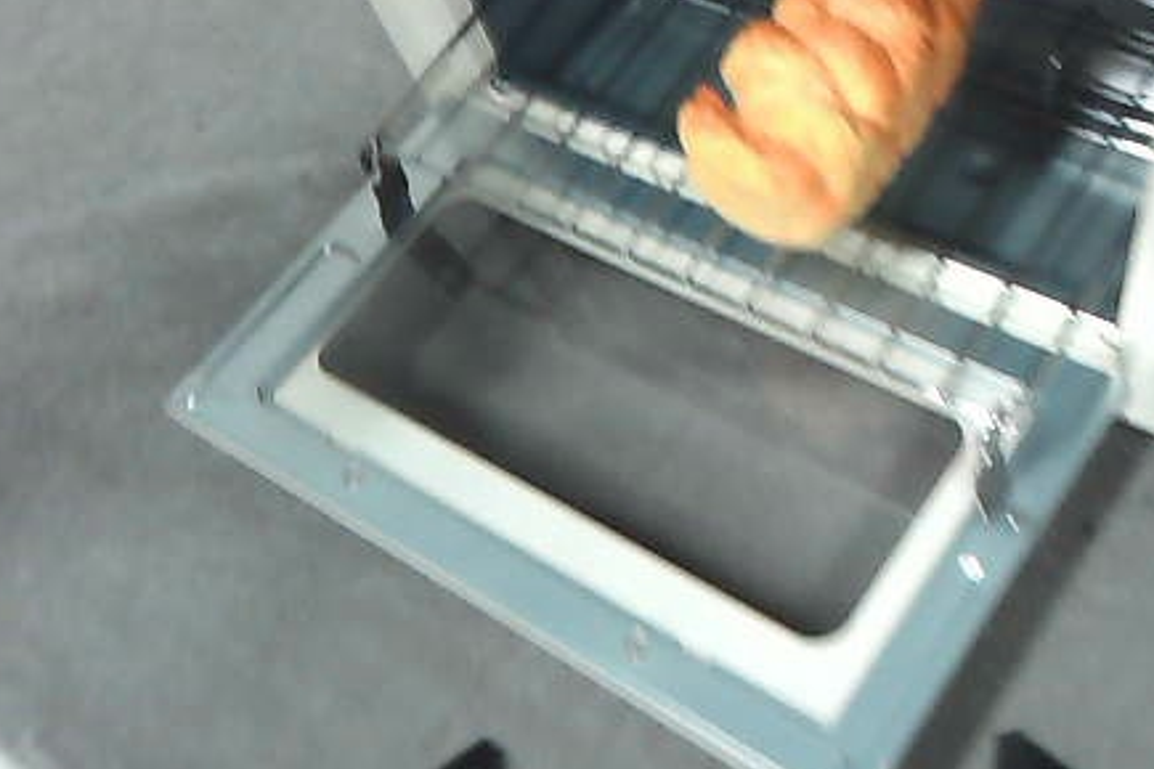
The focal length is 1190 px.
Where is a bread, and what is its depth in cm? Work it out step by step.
Position in the image: (836, 83)
Edges: (768, 20), (922, 137)
Size in pixels = √((922 - 768)² + (137 - 20)²) = 193 px
Real size ≈ 5.7 cm
Distance from the camera = focal length × real size / size in pixels = 1190 × 5.7 / 193 = 35.1 cm
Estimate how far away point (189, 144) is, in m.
0.547
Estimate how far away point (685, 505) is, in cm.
42.4
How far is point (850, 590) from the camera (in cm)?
39.9
